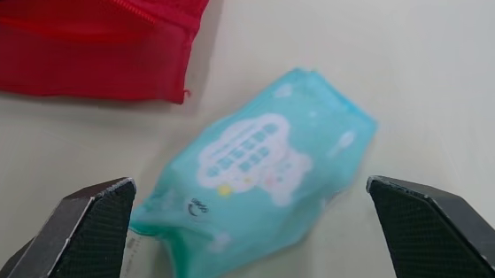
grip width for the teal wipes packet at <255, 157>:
5.4 cm.
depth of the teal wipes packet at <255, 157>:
12.4 cm.
